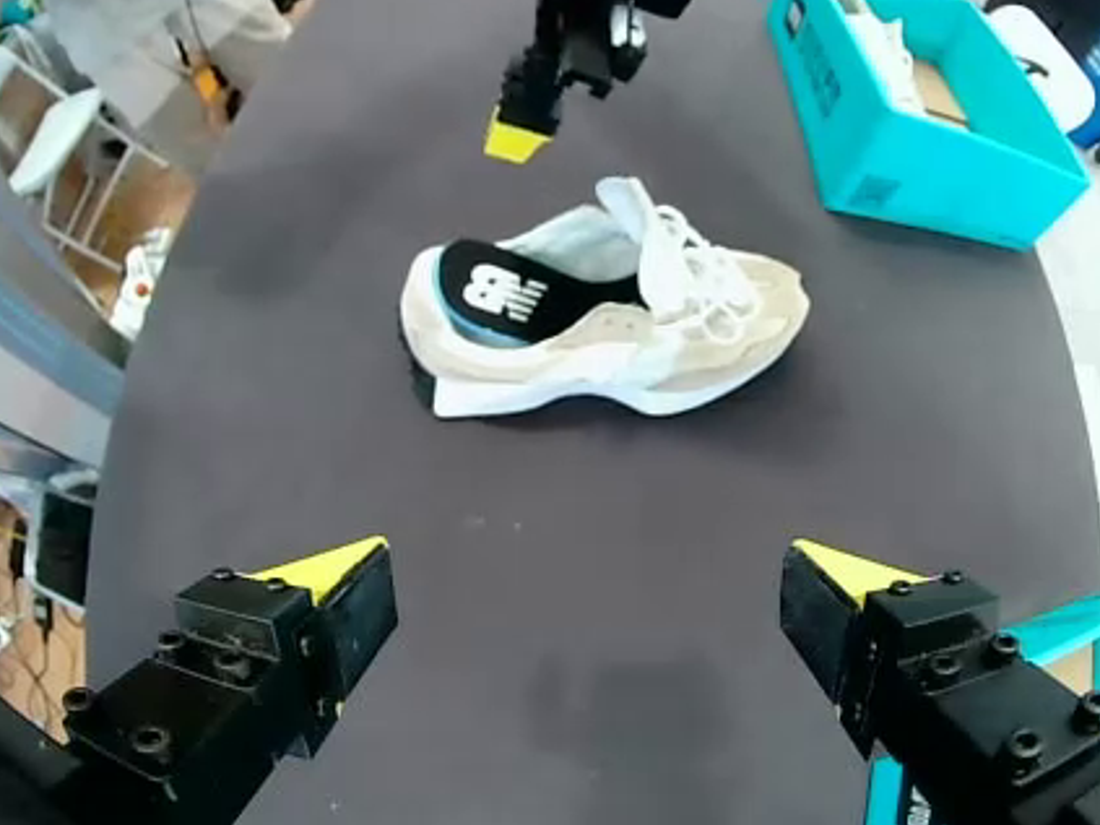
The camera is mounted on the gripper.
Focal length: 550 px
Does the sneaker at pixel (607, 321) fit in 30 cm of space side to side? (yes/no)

yes

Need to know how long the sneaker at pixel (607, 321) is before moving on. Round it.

Somewhere around 24 cm.

